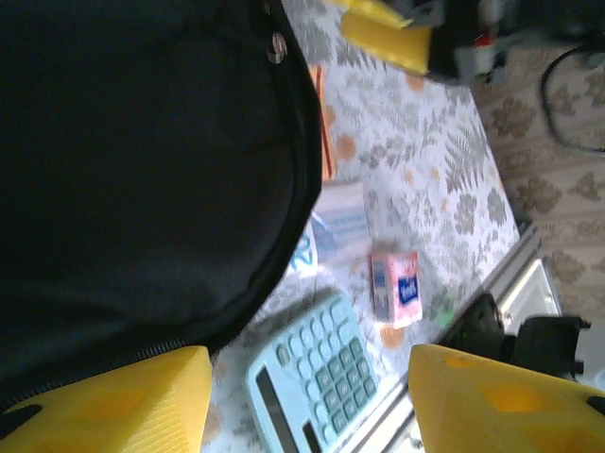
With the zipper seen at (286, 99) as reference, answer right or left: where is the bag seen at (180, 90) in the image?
left
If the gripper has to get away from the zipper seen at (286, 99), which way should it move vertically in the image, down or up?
down
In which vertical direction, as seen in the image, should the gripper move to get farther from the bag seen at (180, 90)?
down
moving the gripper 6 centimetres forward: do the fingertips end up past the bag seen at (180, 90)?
no
